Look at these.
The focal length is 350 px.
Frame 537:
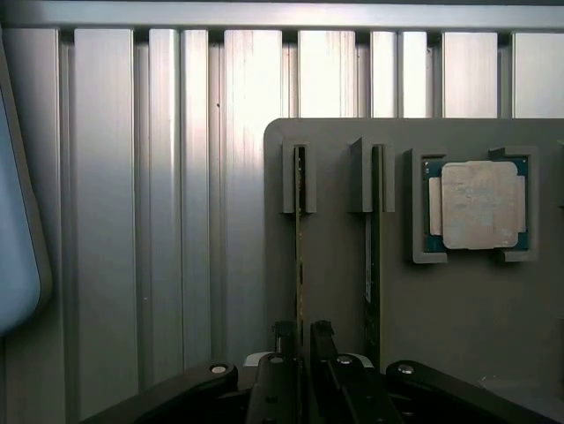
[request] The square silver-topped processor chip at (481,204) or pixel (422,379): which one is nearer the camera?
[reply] Pixel (422,379).
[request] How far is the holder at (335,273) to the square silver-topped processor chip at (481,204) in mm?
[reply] 80 millimetres.
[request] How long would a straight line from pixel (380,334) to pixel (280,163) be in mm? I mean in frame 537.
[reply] 98 millimetres.
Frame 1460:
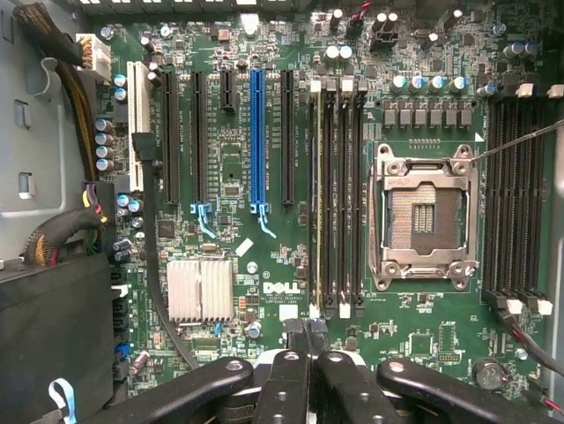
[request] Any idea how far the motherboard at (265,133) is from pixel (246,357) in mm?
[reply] 162 millimetres.
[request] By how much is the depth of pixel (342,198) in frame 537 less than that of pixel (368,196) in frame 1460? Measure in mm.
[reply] 62 millimetres.
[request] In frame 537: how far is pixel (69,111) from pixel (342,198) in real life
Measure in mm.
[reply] 154 millimetres.
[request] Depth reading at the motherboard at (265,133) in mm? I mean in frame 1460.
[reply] 242 millimetres.
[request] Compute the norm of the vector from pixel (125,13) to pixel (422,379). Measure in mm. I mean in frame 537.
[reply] 216 millimetres.
